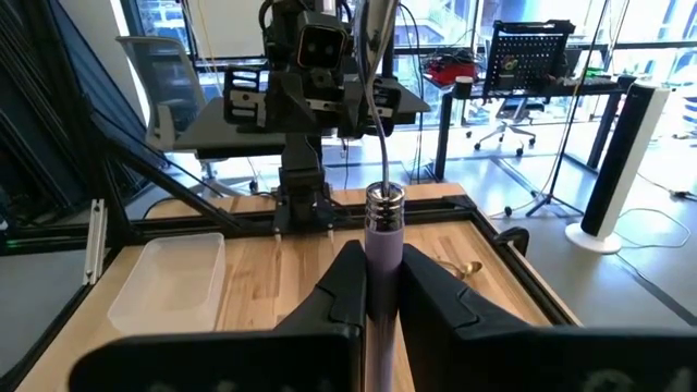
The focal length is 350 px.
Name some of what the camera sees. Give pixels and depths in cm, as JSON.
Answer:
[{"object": "pale purple handle", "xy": [382, 267], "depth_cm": 9.1}]

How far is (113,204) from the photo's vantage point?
653 millimetres

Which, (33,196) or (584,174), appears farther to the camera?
(584,174)

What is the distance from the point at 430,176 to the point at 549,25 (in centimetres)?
130.6

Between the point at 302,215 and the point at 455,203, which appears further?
the point at 455,203

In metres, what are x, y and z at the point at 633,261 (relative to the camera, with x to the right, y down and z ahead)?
(1.565, 0.374, 1.963)

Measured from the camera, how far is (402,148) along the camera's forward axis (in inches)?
130.84

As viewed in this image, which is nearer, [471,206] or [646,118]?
[471,206]

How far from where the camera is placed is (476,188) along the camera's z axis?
276.5 centimetres

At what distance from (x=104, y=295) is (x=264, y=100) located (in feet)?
1.555

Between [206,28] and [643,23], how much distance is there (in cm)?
417.0

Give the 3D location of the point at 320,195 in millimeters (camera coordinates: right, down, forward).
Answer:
(-74, 0, 757)

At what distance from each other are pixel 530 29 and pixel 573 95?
561 mm

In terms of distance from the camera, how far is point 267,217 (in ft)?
2.508

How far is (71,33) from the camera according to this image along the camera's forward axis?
2544mm

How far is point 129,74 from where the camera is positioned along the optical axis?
2.900 m

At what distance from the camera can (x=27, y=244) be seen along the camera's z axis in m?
0.683

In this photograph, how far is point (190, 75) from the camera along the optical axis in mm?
2002
